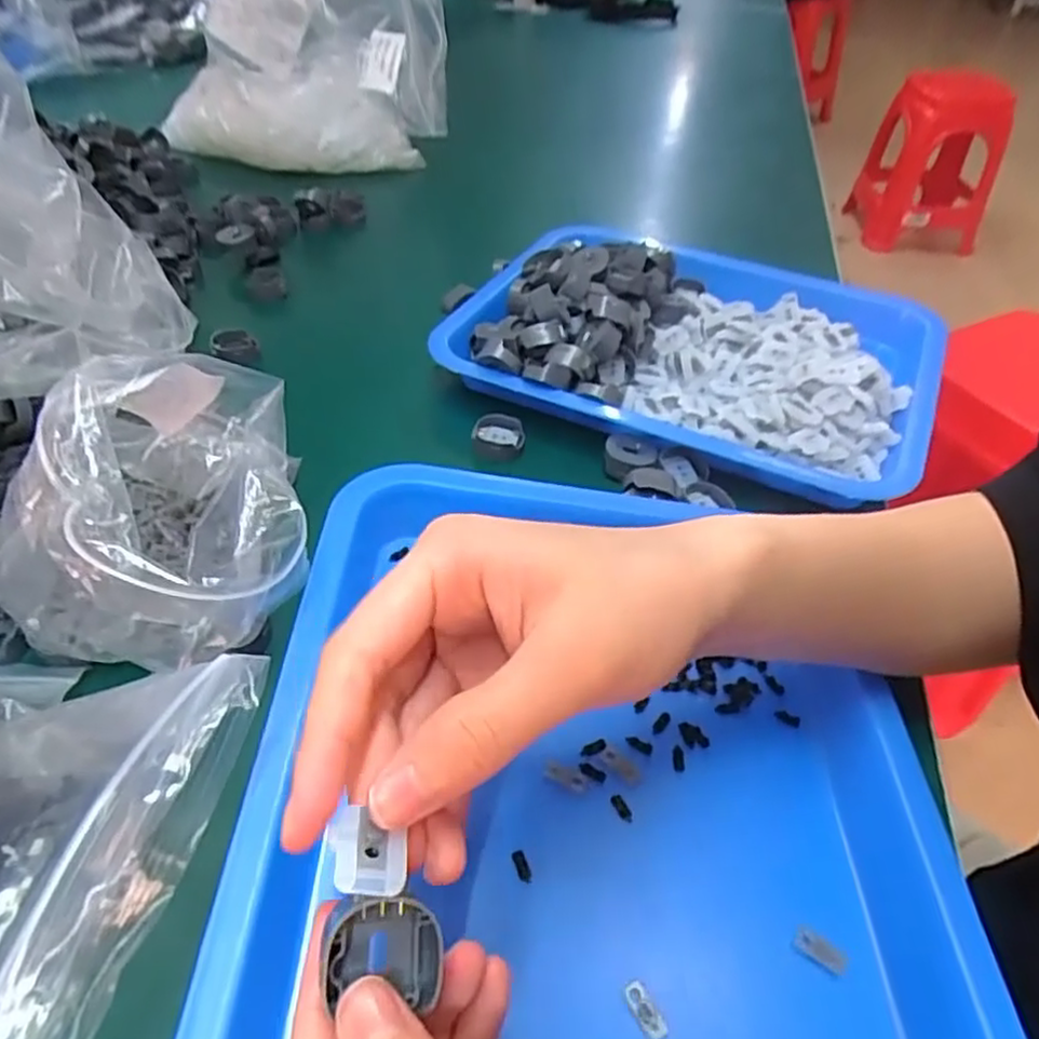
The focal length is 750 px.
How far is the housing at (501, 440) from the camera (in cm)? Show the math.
Edge pixels: (471, 437), (524, 437)
Actual size: about 3.0 cm
Apparent size = 524 - 471 = 53 px
Depth = focal length * actual size / apparent size = 750 * 3.0 / 53 = 42.5 cm
